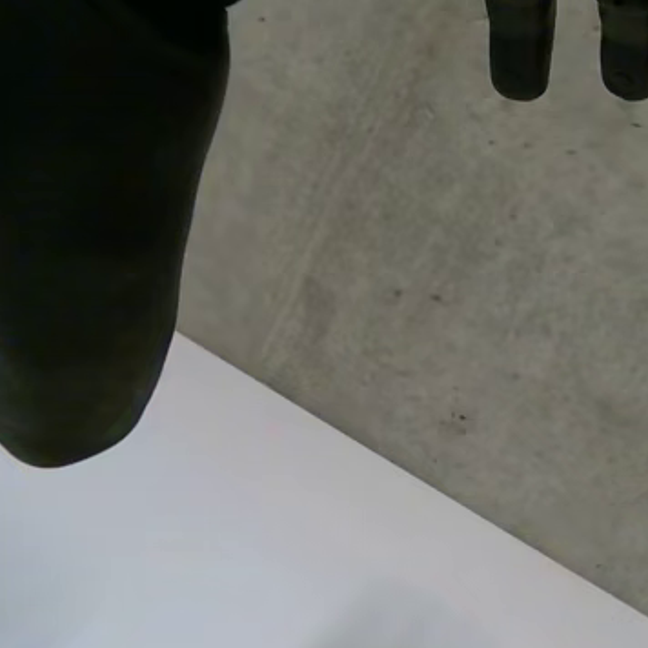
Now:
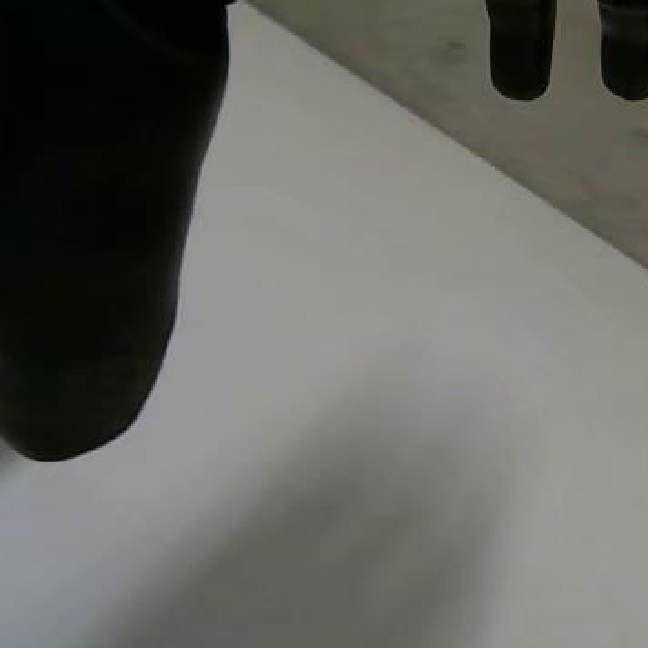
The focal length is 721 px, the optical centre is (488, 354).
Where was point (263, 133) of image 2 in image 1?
[275, 553]
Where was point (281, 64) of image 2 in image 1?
[293, 453]
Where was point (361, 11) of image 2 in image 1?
[370, 390]
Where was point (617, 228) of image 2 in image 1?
[636, 588]
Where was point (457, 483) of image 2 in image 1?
out of view
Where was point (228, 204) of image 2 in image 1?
out of view
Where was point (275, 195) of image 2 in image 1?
[289, 641]
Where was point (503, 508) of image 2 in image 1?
out of view
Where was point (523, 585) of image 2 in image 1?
out of view
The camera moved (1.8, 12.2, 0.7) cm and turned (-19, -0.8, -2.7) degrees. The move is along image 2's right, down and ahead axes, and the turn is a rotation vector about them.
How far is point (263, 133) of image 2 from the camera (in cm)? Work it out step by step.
Same point in image 1: (275, 553)
Lens distortion: small
Without the rotation = (275, 553) rotated by (19, 0.8, 2.7) degrees = (289, 299)
Parallax in y = 299 − 133 = 166 px
Pixels from centre = 299 − 354 = -55 px
Depth = (focal length × move down − pixels from centre × move ahead) / parallax = (721 × 12.2 − (-55) × 0.7) / 166 = (8796.2 − (-38.5)) / 166 = 8834.7 / 166 = 53.2 cm
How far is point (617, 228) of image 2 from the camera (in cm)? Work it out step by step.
Same point in image 1: (636, 588)
Lens distortion: small
Without the rotation = (636, 588) rotated by (19, 0.8, 2.7) degrees = (634, 348)
Parallax in y = 348 − 228 = 120 px
Pixels from centre = 348 − 354 = -6 px
Depth = (focal length × move down − pixels from centre × move ahead) / parallax = (721 × 12.2 − (-6) × 0.7) / 120 = (8796.2 − (-4.2)) / 120 = 8800.4 / 120 = 73.3 cm
